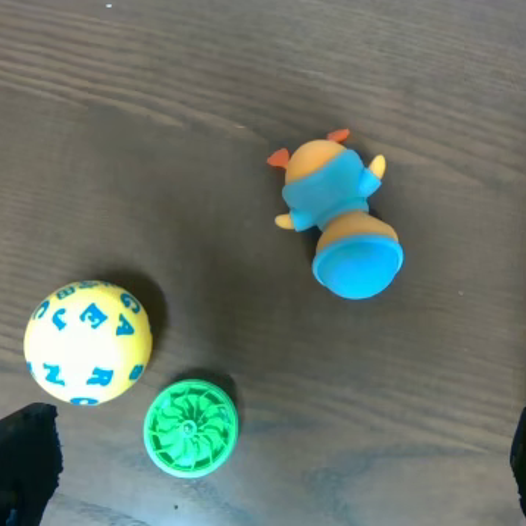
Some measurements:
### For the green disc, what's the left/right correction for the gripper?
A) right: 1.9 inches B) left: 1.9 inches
B)

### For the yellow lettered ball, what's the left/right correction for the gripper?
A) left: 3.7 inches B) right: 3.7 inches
A)

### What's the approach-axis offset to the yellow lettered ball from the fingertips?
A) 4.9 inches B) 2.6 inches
A)

